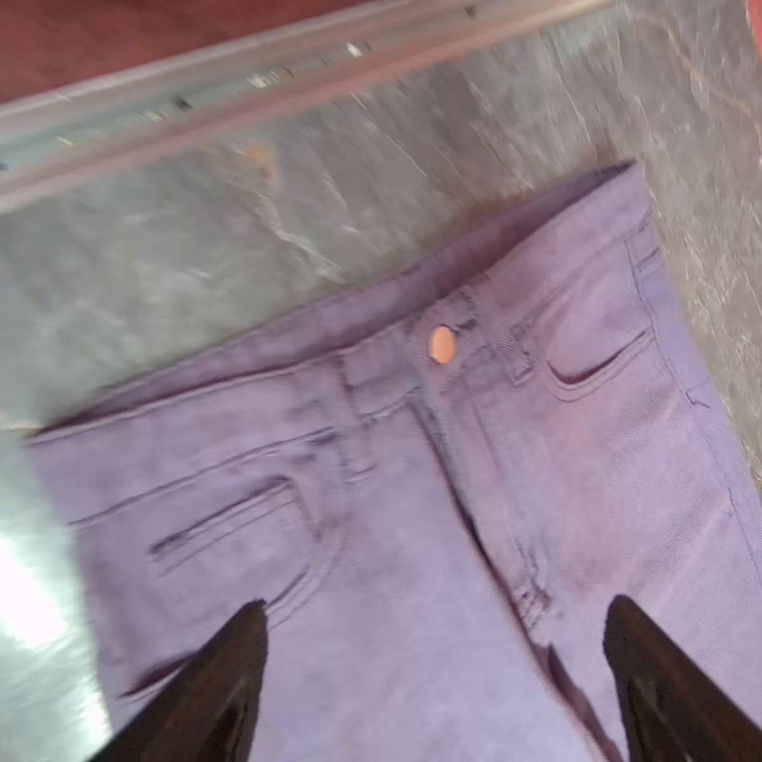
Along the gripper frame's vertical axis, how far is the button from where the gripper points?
Up by 0.3 centimetres.
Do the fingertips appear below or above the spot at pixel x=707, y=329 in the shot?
Below.
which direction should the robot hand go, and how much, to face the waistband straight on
Left by 5.5 centimetres; up by 0.3 centimetres.
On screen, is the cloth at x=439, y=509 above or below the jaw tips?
Above.
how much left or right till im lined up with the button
Right by 0.6 centimetres.
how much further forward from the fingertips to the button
14.3 centimetres.
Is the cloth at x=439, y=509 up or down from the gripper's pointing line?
Down.
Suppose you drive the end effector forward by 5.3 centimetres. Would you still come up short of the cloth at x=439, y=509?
Yes.
